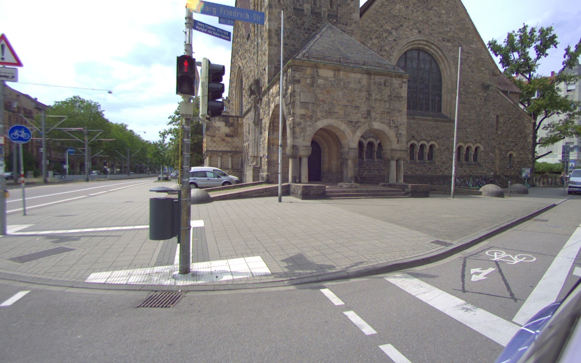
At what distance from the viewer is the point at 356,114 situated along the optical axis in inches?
648

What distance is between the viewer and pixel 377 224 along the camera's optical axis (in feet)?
26.0

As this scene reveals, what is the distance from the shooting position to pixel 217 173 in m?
22.6

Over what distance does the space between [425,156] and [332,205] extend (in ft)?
61.3

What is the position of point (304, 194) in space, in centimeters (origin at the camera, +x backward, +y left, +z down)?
(-1383, -61, 58)

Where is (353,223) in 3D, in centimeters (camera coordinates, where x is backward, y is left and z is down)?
(-823, -169, 108)

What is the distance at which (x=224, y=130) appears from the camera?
29682 millimetres

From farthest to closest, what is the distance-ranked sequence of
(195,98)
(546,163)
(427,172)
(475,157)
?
(546,163), (475,157), (427,172), (195,98)

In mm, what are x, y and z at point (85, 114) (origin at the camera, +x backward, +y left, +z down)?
(-78332, 53540, -16759)

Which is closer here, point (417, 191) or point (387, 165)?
point (417, 191)

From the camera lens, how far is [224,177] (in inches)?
890

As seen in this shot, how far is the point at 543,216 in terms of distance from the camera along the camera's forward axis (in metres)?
11.2

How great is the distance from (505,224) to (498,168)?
88.7 ft

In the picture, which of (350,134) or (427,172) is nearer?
(350,134)

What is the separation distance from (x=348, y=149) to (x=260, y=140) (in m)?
8.25

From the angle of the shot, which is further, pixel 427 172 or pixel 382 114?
pixel 427 172

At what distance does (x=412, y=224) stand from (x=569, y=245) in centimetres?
314

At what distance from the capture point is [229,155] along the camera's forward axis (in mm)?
30051

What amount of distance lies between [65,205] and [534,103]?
2246 inches

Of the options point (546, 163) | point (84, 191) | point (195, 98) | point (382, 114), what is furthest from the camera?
point (546, 163)

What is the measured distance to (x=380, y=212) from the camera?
1018 centimetres

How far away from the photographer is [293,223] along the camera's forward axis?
8.28 m

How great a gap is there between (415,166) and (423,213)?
682 inches
